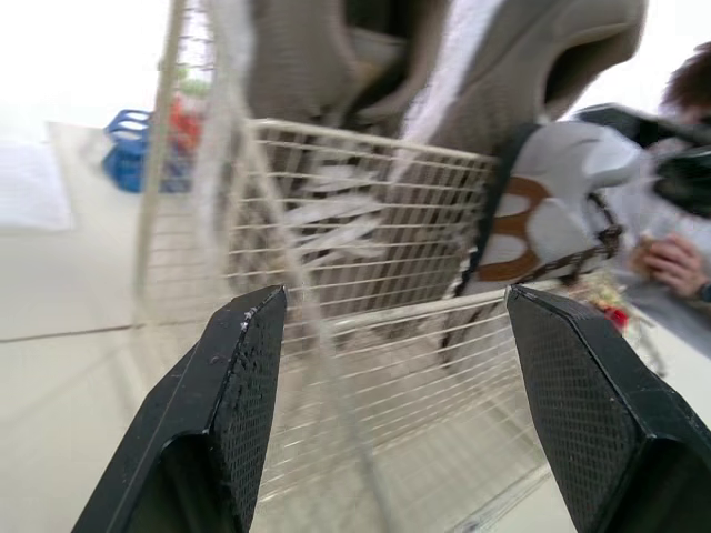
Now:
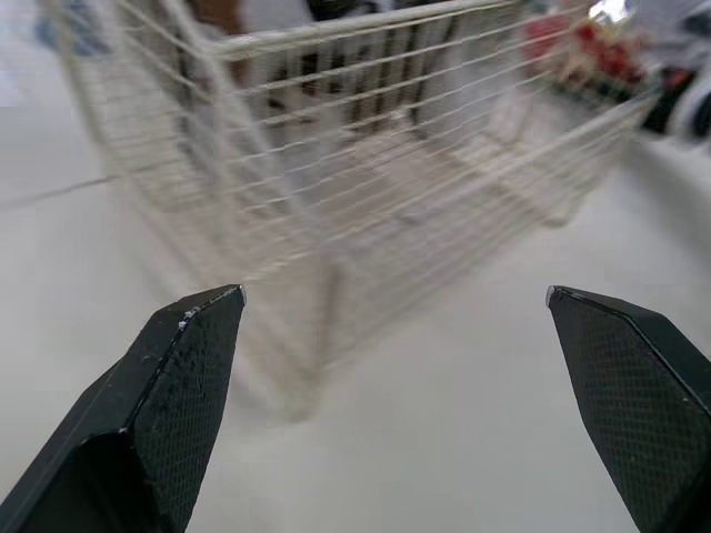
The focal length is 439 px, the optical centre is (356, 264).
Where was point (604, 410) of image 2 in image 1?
on the gripper
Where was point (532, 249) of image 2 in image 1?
[535, 494]
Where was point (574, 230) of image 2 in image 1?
hidden
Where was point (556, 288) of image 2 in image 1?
on the gripper
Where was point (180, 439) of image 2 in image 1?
on the gripper
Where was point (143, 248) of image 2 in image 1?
hidden
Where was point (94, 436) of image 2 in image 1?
on the gripper
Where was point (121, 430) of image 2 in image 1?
on the gripper
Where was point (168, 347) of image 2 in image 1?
on the gripper
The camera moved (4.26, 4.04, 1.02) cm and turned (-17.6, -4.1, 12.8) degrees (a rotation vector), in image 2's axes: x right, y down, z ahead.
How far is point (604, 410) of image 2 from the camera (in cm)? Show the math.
In image 1: it moves with the camera, so can't triangulate
Estimated depth ~ 7.9 cm
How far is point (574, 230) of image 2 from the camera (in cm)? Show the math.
In image 1: hidden, so can't triangulate
Estimated depth ~ 32.4 cm
